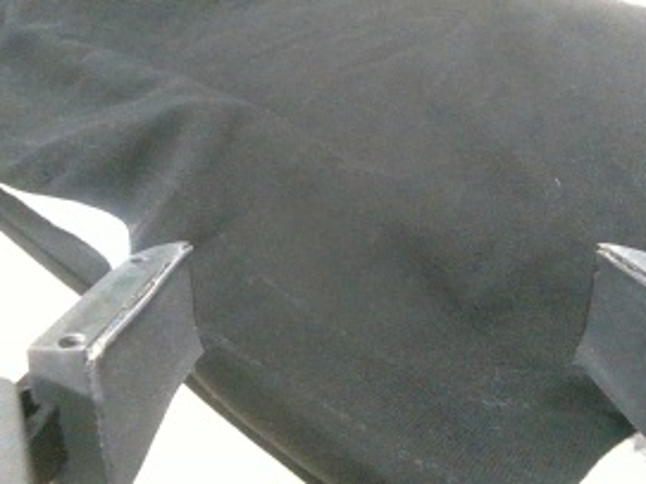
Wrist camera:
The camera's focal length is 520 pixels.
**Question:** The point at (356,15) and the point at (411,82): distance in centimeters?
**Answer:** roughly 4.8 centimetres

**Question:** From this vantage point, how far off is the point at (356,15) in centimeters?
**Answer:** roughly 21.1 centimetres

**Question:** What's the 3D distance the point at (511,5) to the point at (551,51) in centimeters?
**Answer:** roughly 2.9 centimetres

